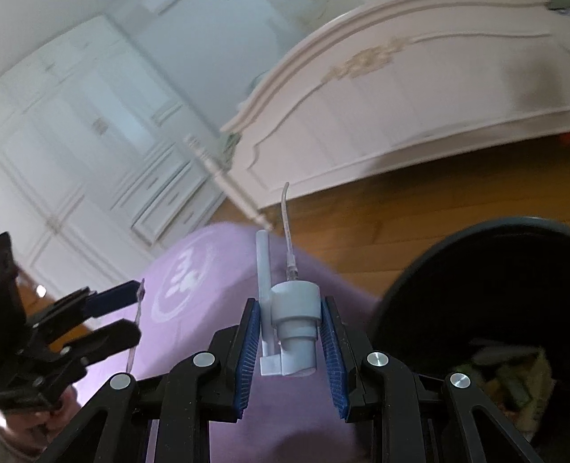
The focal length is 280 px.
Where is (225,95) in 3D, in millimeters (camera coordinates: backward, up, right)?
(-2663, 1465, -639)

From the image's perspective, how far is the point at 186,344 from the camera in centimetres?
24.5

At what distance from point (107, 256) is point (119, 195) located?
1.755 feet

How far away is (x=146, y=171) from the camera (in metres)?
2.241

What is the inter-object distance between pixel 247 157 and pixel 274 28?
7.268 ft

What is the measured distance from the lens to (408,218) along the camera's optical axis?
3.136ft

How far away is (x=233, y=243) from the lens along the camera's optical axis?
324 millimetres

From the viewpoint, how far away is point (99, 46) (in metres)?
1.851

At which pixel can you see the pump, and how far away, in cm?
(293, 320), 11.7 cm

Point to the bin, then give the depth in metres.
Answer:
[485,257], 0.240 metres

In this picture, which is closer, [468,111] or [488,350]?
[488,350]

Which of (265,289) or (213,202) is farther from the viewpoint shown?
(213,202)

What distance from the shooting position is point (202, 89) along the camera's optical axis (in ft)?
8.500

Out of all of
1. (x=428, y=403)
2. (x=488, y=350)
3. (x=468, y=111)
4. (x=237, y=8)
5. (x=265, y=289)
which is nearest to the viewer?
(x=428, y=403)

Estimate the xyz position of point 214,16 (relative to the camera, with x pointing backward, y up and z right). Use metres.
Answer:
(-2.231, 2.318, -0.759)

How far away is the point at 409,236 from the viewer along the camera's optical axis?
2.956 feet

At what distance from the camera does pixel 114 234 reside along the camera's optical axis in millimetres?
1994

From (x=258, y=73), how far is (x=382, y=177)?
2.132m

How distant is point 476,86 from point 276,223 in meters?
1.267
